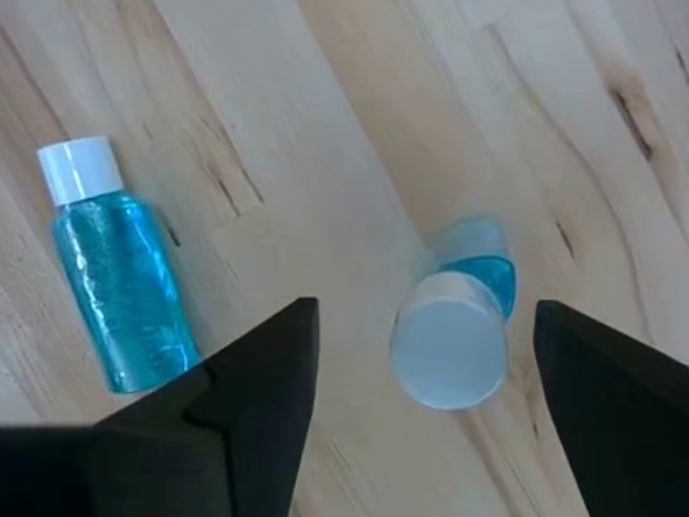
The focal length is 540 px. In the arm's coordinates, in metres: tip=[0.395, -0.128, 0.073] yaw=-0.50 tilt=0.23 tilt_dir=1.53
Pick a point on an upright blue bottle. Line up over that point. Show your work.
Upright blue bottle: pixel (451, 335)
Spot straight below the gripper: (428, 320)
Error right in the image ≈ 0.004 m
Error up in the image ≈ 0.000 m
Image right, in the arm's axes = (cos(yaw), sin(yaw)) = (cos(-0.50), sin(-0.50)) = (0.878, -0.479)
Image up, in the arm's axes = (-sin(yaw), cos(yaw)) = (0.479, 0.878)
Move = error right * image right + error up * image up = 0.004 * (0.878, -0.479) + 0.000 * (0.479, 0.878) = (0.004, -0.002) m
Target = tip + move = (0.395, -0.128) + (0.004, -0.002) = (0.399, -0.130) m
Length of the move = sqrt(0.004^2 + (-0.002)^2) = 0.004 m
Already lined up (within 0.02 m)? 0.004 < 0.02, so yes
